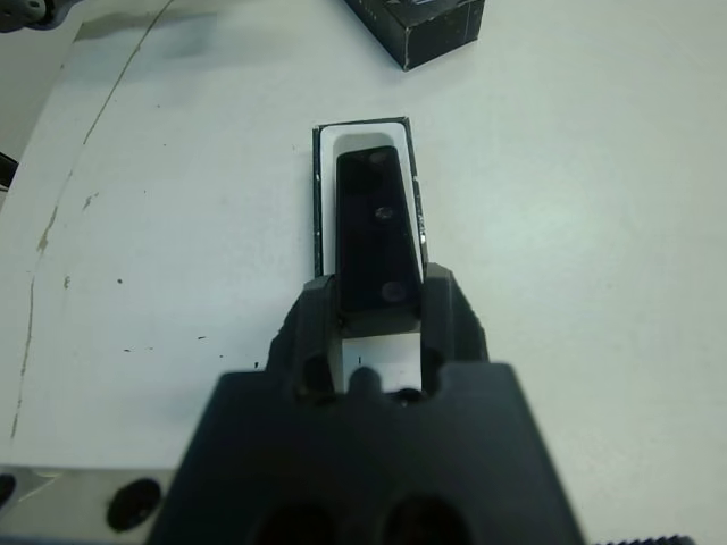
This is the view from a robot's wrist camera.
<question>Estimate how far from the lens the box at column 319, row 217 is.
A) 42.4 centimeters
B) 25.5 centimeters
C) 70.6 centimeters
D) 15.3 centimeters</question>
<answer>D</answer>
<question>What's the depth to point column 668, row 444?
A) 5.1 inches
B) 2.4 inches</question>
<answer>A</answer>
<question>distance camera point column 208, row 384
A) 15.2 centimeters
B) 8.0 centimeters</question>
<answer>A</answer>
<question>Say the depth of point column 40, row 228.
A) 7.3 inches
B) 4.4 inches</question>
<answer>A</answer>
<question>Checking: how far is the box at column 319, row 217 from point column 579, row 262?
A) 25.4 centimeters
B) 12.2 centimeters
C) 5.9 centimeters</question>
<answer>B</answer>
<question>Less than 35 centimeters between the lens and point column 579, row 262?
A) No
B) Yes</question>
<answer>B</answer>
